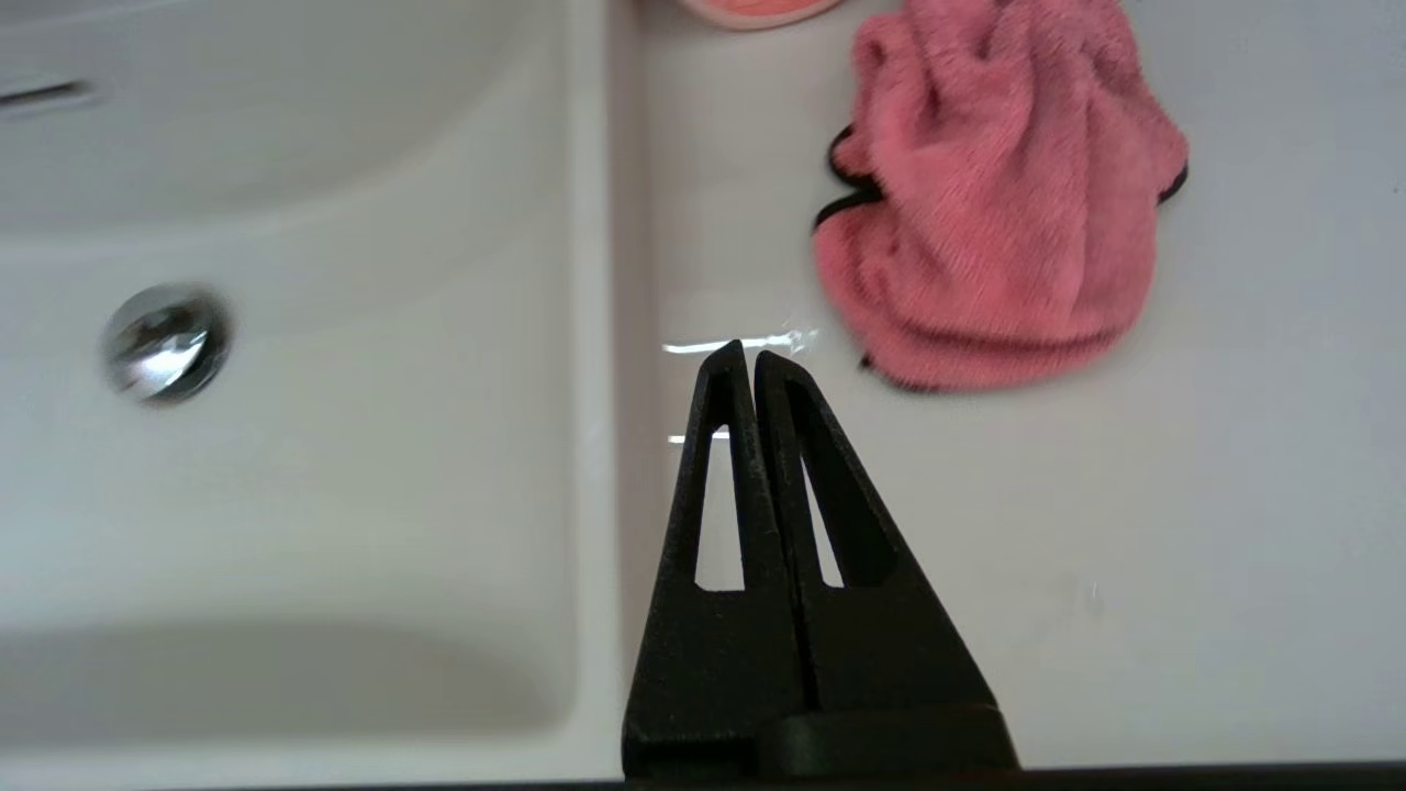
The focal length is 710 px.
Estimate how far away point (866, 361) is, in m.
0.287
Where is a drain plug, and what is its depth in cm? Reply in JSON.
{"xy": [168, 327], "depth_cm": 41.0}
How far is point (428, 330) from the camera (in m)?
0.379
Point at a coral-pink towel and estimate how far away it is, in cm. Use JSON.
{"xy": [1007, 152], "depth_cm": 23.2}
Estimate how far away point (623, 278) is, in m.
0.268
